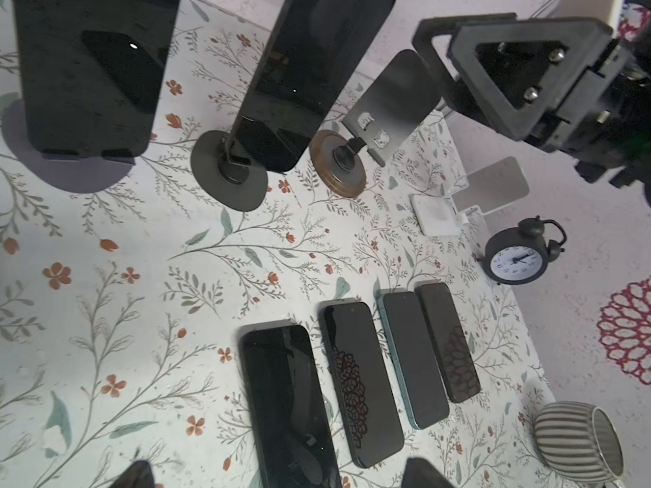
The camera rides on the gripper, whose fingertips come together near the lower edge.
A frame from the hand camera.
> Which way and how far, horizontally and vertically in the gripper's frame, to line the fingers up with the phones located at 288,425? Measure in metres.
right: 0.006, then down: 0.130
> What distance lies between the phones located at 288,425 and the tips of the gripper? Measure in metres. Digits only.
0.188
